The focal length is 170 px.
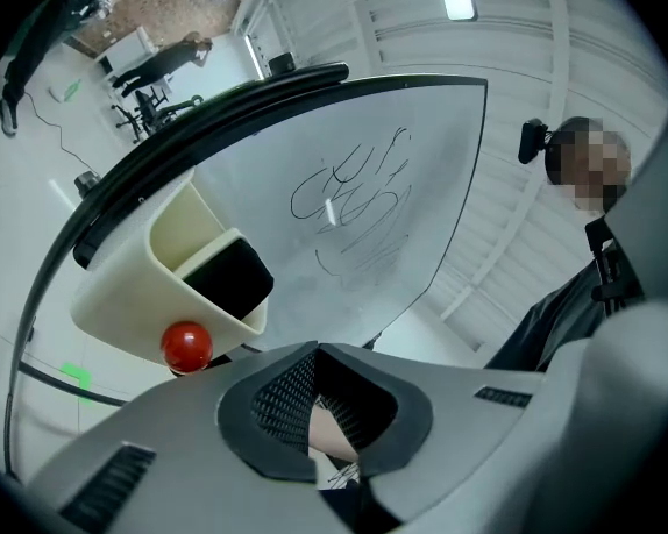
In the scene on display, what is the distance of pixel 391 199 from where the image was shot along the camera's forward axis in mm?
292

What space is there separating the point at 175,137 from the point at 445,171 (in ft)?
1.639

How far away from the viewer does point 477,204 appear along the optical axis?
1484mm

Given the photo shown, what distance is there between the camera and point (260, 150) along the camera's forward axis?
0.130 metres

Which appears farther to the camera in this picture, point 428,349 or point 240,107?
point 428,349

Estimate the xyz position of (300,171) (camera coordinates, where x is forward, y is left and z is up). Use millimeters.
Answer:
(168, 34, 101)

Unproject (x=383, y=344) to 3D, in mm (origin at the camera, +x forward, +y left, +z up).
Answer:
(3039, -901, -1419)

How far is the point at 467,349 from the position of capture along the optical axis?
2.649m

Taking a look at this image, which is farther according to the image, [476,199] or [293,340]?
[476,199]

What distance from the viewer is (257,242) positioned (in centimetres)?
19.1

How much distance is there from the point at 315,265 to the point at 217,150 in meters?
0.208

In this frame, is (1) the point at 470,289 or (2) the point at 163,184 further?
(1) the point at 470,289

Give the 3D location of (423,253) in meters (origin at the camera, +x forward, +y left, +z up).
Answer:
(0.600, -0.321, 0.047)

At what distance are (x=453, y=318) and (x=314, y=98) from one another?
3.848 meters

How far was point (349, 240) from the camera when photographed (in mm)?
291

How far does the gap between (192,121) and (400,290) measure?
761 millimetres

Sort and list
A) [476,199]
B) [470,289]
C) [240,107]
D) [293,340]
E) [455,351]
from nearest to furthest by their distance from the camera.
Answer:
[240,107]
[293,340]
[476,199]
[470,289]
[455,351]

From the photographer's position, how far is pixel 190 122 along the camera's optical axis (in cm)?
7.9

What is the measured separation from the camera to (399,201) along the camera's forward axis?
31.2cm

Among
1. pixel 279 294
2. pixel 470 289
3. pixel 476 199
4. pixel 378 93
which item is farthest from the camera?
pixel 470 289

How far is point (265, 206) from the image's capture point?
0.170 meters

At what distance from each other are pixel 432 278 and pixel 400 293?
1.615 ft

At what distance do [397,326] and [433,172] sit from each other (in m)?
3.288
